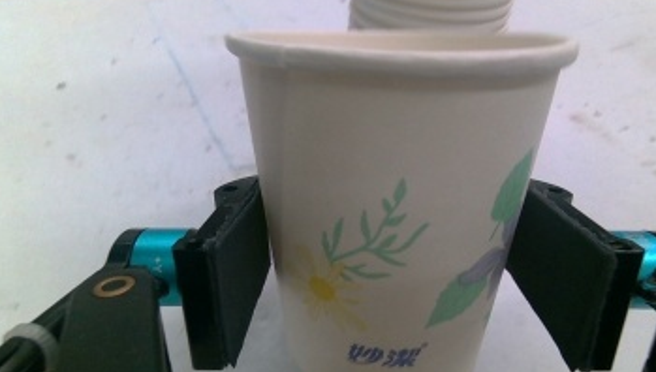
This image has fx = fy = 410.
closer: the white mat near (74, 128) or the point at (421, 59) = The point at (421, 59)
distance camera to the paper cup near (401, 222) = 7.0 centimetres
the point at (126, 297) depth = 6.5 centimetres
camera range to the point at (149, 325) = 5.8 centimetres
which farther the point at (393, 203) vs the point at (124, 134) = The point at (124, 134)
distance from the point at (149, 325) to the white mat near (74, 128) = 17.9 centimetres
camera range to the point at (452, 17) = 15.8 centimetres
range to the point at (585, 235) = 7.3 centimetres
